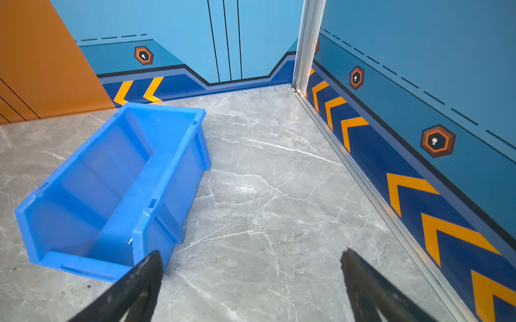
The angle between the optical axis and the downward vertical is 41 degrees.
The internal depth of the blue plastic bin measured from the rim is 11.0 cm.
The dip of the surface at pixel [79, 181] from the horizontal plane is 89 degrees.
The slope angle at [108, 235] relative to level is 2 degrees.
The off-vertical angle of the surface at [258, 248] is 90 degrees.
